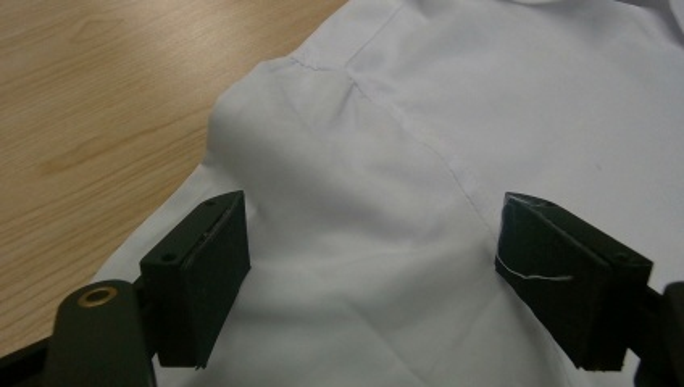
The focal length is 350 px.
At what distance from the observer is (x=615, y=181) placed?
12.1 centimetres

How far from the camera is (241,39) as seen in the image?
0.147 metres

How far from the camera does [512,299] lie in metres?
0.088

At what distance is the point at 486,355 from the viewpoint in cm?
9.3

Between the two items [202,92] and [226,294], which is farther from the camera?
[202,92]

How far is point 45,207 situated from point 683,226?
8.08 inches

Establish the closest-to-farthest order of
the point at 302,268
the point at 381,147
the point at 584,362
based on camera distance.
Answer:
the point at 584,362 → the point at 302,268 → the point at 381,147

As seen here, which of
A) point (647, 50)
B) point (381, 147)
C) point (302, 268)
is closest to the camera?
point (302, 268)

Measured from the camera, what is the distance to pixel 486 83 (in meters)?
0.136

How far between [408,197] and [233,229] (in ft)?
0.182

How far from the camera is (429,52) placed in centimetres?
14.6

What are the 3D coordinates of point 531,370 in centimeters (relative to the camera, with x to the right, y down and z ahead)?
(4.5, 4.2, 8.3)

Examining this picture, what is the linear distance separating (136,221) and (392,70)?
108 mm

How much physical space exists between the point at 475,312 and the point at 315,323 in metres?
0.044

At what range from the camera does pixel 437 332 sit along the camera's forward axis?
0.096 m

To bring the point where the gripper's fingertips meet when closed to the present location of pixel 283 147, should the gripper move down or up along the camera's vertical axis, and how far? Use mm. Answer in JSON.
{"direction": "up", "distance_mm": 22}

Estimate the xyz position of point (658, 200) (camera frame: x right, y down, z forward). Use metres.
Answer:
(0.108, 0.002, 0.118)

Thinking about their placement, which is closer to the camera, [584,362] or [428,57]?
[584,362]

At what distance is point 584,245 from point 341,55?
0.110m

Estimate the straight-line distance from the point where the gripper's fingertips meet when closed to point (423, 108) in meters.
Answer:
0.049

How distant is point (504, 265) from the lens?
0.089 meters

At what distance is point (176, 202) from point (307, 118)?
50mm

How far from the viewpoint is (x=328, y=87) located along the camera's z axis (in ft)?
0.424

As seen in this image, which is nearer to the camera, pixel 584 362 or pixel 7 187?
pixel 584 362

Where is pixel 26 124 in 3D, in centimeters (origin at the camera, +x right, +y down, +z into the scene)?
(-11.2, -2.4, 12.3)

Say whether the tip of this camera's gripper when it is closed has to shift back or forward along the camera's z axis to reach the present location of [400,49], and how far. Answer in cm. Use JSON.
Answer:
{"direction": "forward", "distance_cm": 3.4}

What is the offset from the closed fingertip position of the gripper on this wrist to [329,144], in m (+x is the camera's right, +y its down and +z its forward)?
(-0.014, -0.024, 0.003)
